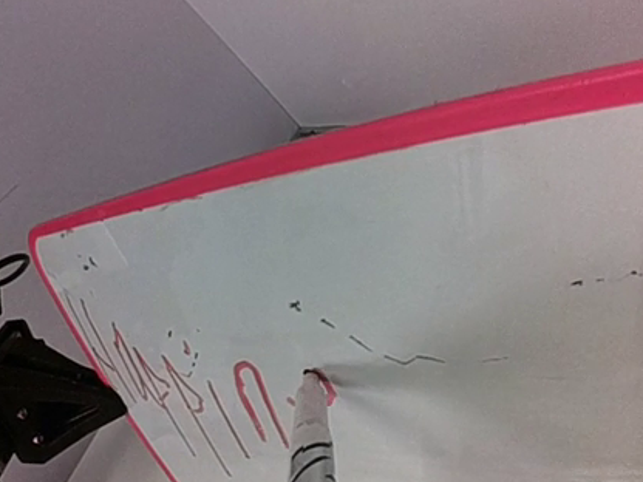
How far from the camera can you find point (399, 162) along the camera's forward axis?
0.096 metres

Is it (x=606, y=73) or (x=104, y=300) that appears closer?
(x=606, y=73)

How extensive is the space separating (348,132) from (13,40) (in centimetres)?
57.6

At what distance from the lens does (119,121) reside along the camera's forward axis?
1.989 ft

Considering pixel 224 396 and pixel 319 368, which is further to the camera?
pixel 224 396

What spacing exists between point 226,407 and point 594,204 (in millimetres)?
156

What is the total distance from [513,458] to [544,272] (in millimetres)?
54

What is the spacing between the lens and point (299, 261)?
0.126m

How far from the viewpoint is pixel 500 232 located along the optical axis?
0.297 ft

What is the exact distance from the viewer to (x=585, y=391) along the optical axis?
0.312ft

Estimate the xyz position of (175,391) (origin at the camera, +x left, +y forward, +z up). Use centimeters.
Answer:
(6.3, 21.8, -6.5)

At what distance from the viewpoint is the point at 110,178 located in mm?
611

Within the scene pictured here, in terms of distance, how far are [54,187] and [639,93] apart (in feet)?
2.024

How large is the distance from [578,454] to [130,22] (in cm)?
65.2

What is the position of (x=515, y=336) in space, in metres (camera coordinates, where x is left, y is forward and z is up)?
(-0.038, 0.099, -0.019)

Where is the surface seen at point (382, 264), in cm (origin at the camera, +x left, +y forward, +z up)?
(-1.3, 11.1, -0.5)

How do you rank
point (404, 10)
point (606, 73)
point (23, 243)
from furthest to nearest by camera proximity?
point (23, 243) > point (404, 10) > point (606, 73)

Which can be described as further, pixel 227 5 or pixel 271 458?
pixel 227 5

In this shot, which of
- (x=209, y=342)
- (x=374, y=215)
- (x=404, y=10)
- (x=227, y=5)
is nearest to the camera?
(x=374, y=215)

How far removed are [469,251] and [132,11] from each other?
0.627 metres

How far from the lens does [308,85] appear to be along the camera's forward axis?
67.2 centimetres

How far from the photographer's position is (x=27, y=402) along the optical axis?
10.37 inches

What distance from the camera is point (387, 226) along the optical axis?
10.5 cm
